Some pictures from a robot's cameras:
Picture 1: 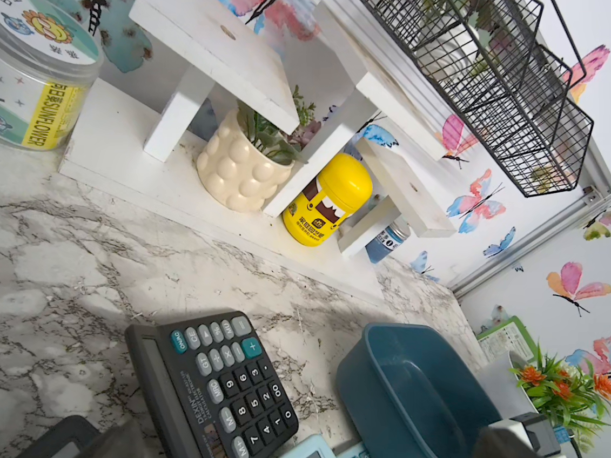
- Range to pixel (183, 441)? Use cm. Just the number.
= 22.8
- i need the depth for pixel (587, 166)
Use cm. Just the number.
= 70.4
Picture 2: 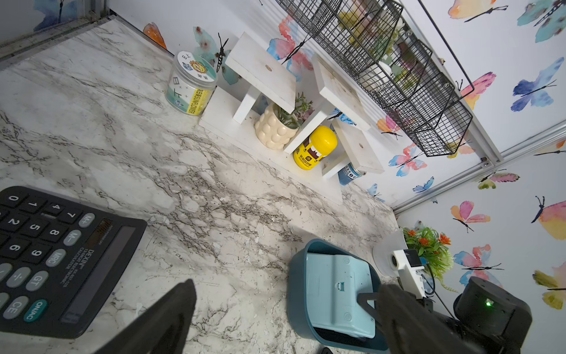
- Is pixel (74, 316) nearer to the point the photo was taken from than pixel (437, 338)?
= No.
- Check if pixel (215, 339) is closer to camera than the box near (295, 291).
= Yes.
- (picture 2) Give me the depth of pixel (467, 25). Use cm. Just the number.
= 45.5
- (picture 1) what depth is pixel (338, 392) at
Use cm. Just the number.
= 40.5
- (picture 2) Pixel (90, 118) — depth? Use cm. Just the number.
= 31.4
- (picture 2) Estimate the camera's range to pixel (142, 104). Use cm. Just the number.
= 38.0
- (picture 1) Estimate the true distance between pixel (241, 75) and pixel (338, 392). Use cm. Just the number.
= 32.1
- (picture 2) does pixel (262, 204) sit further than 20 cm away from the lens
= Yes.
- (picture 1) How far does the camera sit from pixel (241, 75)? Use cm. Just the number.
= 29.8
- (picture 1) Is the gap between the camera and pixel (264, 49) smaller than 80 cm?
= Yes.
